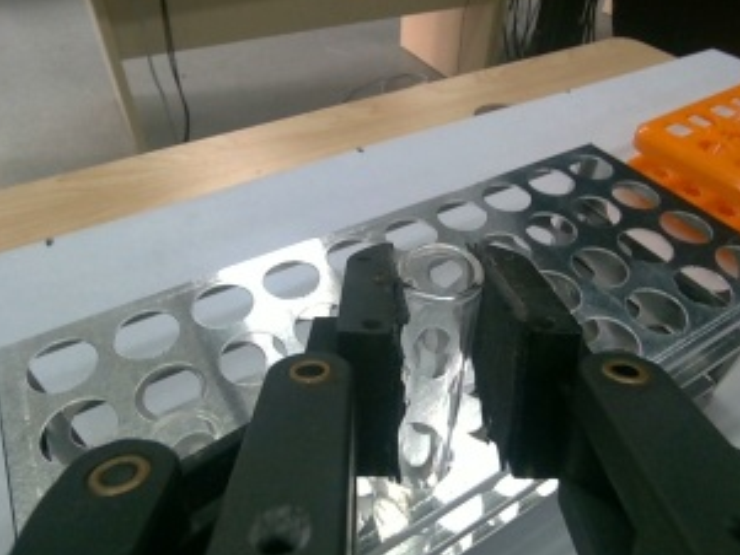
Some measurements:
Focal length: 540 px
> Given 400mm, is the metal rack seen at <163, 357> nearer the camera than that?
Yes
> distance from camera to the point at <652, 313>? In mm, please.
167mm
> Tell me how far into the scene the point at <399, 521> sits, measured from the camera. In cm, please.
10.2cm
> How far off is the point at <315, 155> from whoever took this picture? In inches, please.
15.9in
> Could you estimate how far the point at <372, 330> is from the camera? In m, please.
0.080m
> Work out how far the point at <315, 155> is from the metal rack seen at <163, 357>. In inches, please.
10.9in
